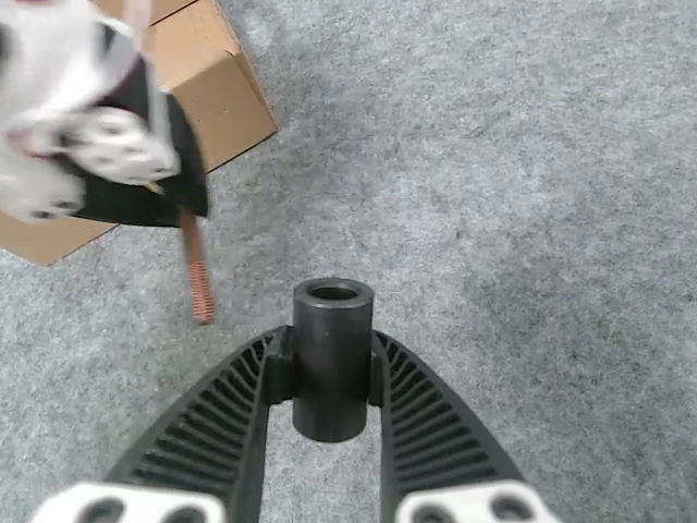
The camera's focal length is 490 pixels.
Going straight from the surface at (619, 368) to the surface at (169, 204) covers 21.5 cm.
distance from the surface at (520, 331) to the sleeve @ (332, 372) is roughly 14.7 cm
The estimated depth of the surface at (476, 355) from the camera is 23.5 cm.
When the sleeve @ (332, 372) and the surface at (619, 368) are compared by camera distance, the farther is the surface at (619, 368).
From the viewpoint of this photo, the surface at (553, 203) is 25.8 cm away.
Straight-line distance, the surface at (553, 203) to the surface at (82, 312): 28.6 cm.
